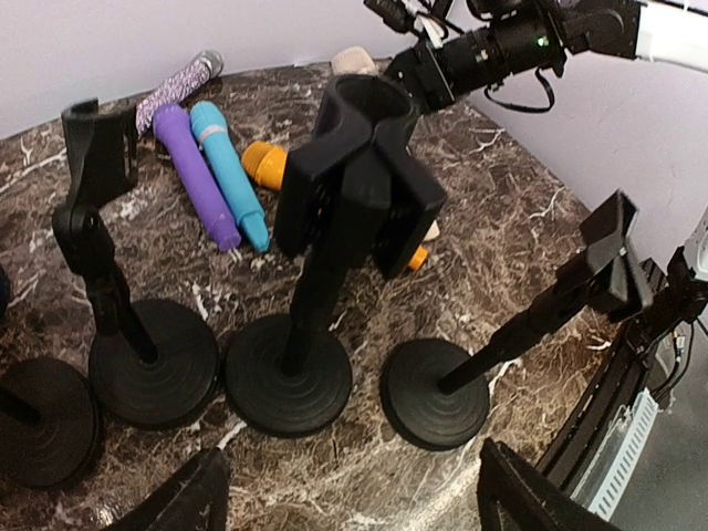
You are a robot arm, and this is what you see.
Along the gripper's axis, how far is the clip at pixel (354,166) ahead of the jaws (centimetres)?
6.1 centimetres
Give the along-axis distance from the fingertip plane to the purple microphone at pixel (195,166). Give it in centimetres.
32.9 centimetres
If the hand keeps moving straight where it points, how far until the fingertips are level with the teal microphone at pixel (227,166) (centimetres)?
34.1 centimetres
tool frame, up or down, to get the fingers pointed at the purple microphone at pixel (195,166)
Up
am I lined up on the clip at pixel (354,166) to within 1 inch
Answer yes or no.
No
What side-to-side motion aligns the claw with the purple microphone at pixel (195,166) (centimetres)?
Left by 16.6 centimetres
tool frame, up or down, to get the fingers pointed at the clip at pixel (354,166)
Up
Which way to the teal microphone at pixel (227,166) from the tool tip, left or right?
Left
